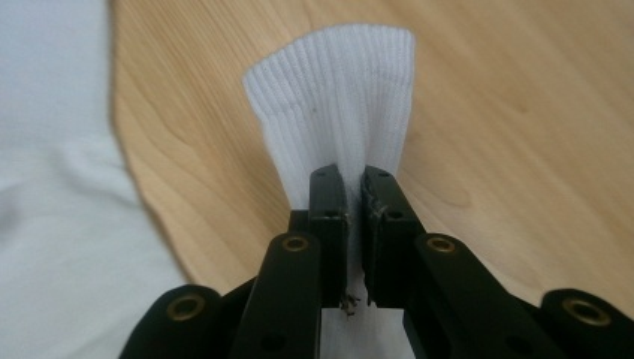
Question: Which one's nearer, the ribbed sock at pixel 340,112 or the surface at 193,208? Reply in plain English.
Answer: Of the ribbed sock at pixel 340,112 and the surface at 193,208, the one in front from the camera's view is the ribbed sock at pixel 340,112.

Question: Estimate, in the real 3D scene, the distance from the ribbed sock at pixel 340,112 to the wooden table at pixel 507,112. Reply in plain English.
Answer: Measured in 3D, the distance from the ribbed sock at pixel 340,112 to the wooden table at pixel 507,112 is 11.2 cm.

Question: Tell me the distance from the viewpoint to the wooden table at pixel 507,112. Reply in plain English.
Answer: In camera coordinates, the wooden table at pixel 507,112 has a depth of 17.8 cm.

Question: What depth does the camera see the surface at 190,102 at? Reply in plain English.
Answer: As far as I can tell, the surface at 190,102 is 16.3 cm from the camera.

